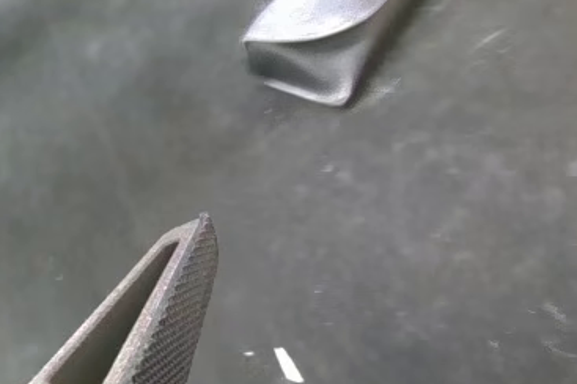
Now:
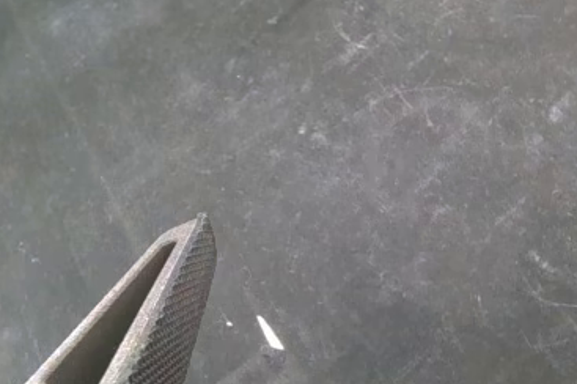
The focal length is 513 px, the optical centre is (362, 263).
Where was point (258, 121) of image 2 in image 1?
[286, 157]
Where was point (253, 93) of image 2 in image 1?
[282, 129]
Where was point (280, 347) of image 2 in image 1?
[298, 380]
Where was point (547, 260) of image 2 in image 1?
[564, 312]
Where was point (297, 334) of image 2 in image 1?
[316, 368]
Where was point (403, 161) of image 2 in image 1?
[425, 205]
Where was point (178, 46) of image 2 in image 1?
[211, 78]
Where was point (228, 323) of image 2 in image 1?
[248, 353]
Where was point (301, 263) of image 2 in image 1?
[322, 299]
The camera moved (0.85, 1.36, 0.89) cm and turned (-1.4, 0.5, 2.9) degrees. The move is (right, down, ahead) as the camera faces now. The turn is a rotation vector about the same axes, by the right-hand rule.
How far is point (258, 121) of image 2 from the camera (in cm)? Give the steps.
In image 1: (286, 157)
Lens distortion: small
With the camera's turn undone = (286, 157) rotated by (1.4, -0.5, -2.9) degrees = (275, 148)
Shift in y = 148 - 121 = 27 px
Pixels from centre = 148 - 263 = -115 px
Depth = (focal length * move down - pixels from centre * move ahead) / shift = (513 * 1.36 - (-115) * 0.89) / 27 = (697.68 - (-102.35)) / 27 = 800.03 / 27 = 29.6 cm
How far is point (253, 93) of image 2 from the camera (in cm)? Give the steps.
In image 1: (282, 129)
Lens distortion: small
With the camera's turn undone = (282, 129) rotated by (1.4, -0.5, -2.9) degrees = (270, 120)
Shift in y = 120 - 93 = 27 px
Pixels from centre = 120 - 263 = -143 px
Depth = (focal length * move down - pixels from centre * move ahead) / shift = (513 * 1.36 - (-143) * 0.89) / 27 = (697.68 - (-127.27)) / 27 = 824.95 / 27 = 30.6 cm
